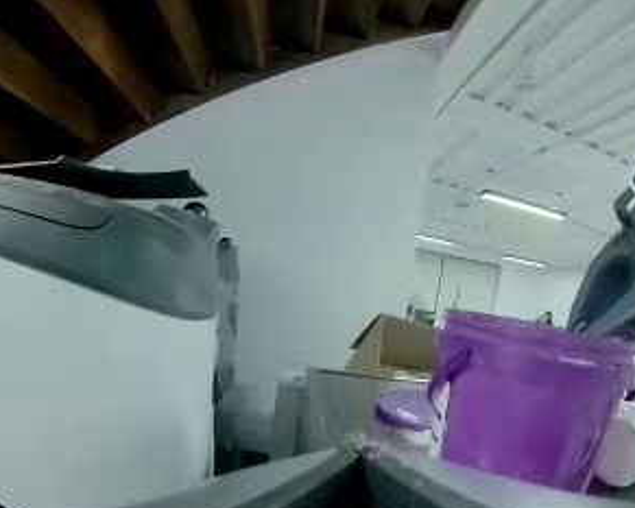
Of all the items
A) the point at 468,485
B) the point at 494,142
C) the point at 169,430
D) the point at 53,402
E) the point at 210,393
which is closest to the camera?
the point at 468,485

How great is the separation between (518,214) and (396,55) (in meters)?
3.18

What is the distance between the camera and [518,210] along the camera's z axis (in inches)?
148.38

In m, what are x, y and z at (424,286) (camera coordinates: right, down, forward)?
(1.533, 0.457, 4.545)

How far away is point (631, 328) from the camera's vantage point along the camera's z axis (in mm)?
176

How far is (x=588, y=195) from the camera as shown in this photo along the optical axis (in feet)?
10.11

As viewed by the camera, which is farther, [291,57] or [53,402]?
[291,57]

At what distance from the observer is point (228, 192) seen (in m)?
1.51

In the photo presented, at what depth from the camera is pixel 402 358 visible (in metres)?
1.07

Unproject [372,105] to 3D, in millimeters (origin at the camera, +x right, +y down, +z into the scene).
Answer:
(262, -751, 1589)

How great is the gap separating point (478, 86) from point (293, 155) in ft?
5.31

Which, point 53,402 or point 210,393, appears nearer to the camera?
point 53,402

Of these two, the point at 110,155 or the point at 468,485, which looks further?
the point at 110,155

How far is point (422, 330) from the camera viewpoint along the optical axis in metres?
1.06

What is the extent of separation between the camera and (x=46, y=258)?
8.80 inches

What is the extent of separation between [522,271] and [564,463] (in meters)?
5.17

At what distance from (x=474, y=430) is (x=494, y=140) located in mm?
3174

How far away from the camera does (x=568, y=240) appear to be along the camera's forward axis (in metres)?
3.92

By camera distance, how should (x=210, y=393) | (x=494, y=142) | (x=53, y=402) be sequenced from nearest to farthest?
(x=53, y=402)
(x=210, y=393)
(x=494, y=142)

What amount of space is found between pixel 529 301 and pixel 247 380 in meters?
4.58

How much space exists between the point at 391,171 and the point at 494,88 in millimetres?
1303

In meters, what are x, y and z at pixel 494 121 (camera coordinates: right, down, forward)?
(1.398, -1.112, 2.384)

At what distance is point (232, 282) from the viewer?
111.5 centimetres
